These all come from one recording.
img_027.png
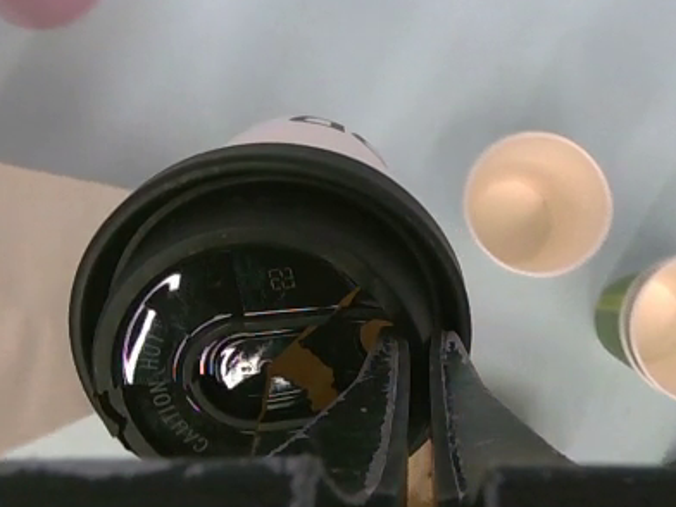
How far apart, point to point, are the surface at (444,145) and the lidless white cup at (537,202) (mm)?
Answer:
Around 83 mm, point to point.
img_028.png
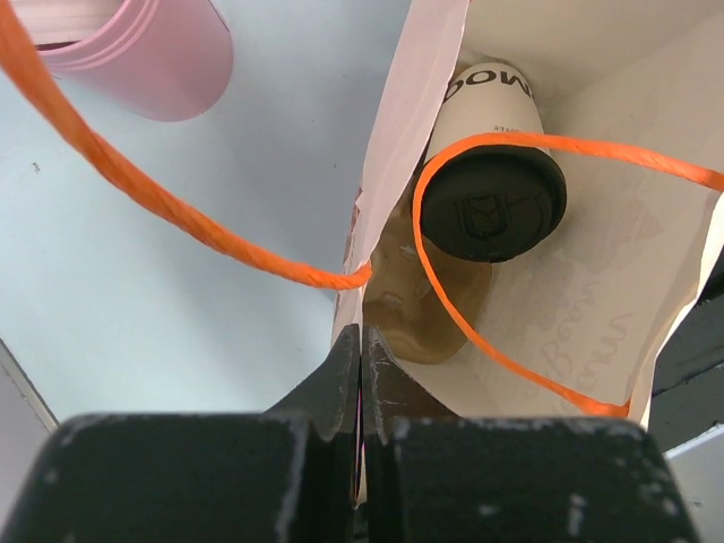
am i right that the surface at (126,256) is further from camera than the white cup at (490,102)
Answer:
yes
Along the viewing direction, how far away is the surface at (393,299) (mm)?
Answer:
I'd estimate 367 mm.
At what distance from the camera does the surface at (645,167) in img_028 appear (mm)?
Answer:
It's about 227 mm away.
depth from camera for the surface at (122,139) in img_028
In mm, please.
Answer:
Estimated at 353 mm.
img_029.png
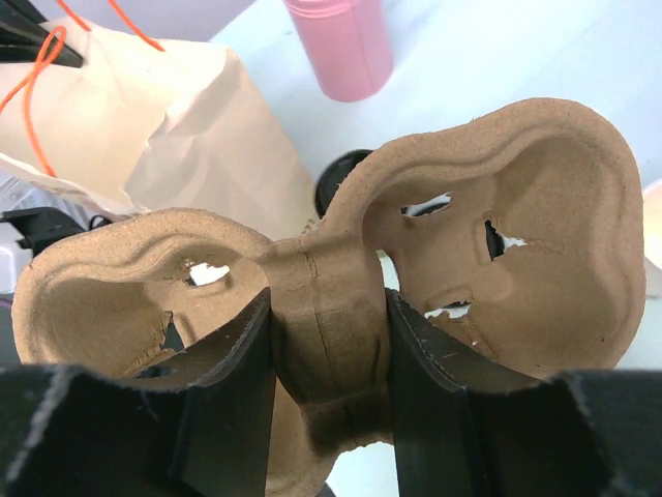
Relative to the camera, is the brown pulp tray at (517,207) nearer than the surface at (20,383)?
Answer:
no
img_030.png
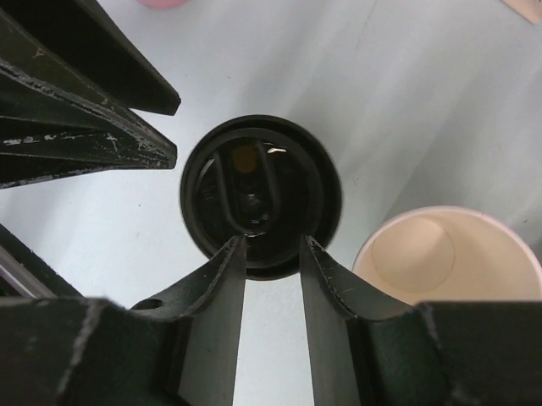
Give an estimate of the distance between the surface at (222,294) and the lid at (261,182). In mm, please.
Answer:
My estimate is 87 mm.
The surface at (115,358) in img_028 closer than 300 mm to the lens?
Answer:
no
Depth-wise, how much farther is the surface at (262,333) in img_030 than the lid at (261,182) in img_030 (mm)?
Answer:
The surface at (262,333) in img_030 sits 136 mm further back.
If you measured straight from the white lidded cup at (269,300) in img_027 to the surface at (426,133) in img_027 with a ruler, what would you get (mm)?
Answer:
That's roughly 389 mm.
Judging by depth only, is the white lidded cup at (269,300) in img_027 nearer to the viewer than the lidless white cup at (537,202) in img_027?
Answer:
yes
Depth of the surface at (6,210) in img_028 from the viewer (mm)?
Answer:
Its depth is about 357 mm.
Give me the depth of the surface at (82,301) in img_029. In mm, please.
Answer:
Looks like 132 mm.
